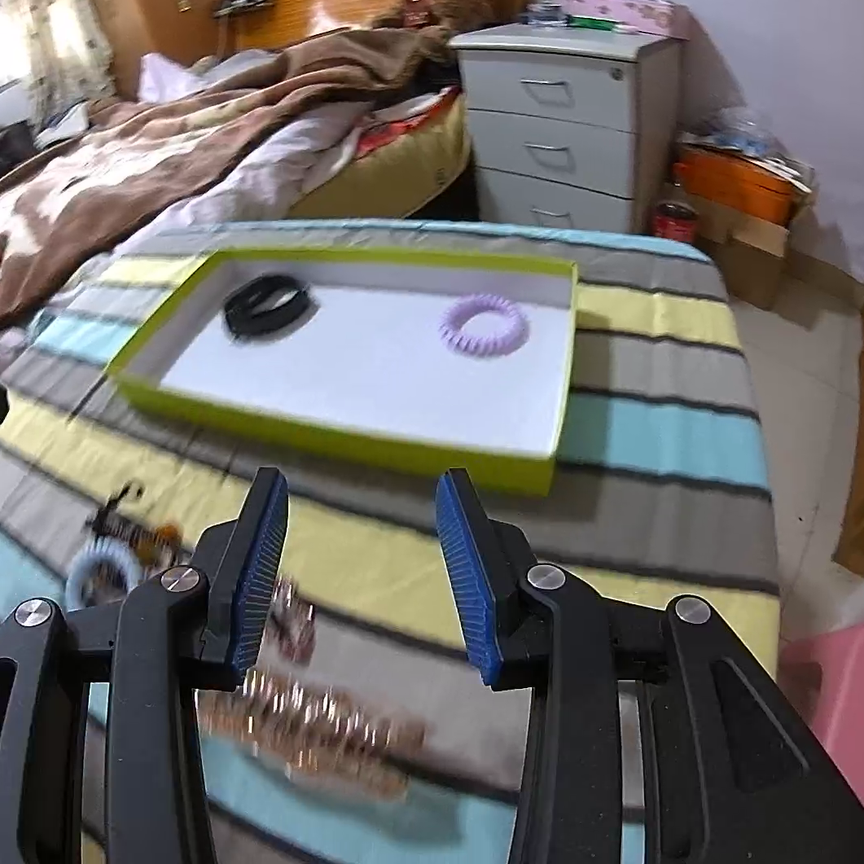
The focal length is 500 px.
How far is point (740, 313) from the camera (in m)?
0.916
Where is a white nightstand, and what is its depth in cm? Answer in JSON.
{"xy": [572, 114], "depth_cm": 81.9}
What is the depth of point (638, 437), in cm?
22.5
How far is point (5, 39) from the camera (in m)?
1.784
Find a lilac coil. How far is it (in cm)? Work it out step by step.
Pixel: (504, 342)
Endpoints: (440, 325), (528, 325)
Apparent span = 528 - 440 = 88 px
Physical span ~ 5.5 cm
Depth = focal length * physical span / apparent span = 500 * 5.5 / 88 = 31.2 cm
